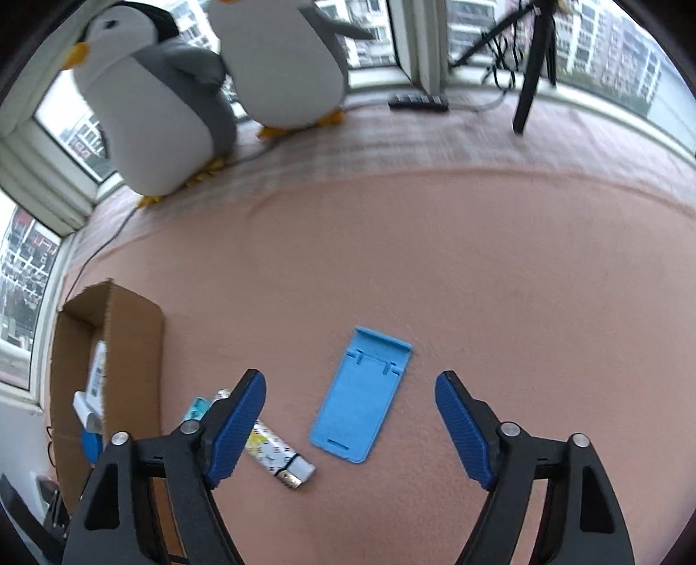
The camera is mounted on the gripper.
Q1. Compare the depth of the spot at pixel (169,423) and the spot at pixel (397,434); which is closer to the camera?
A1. the spot at pixel (397,434)

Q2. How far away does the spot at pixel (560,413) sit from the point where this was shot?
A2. 121 millimeters

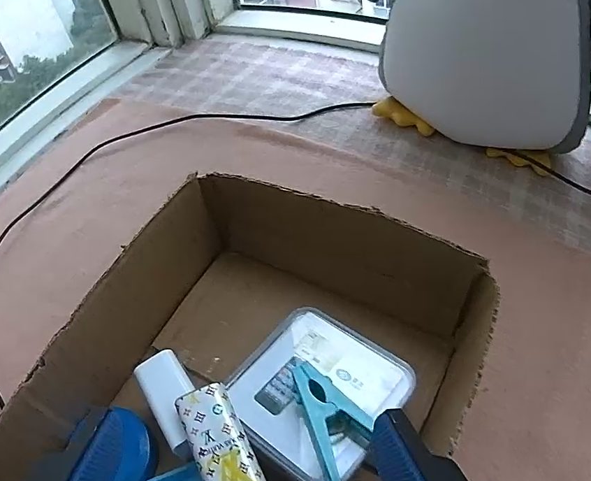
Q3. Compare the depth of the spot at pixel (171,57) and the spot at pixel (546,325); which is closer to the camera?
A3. the spot at pixel (546,325)

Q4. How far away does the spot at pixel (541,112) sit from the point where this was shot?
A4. 271 millimeters

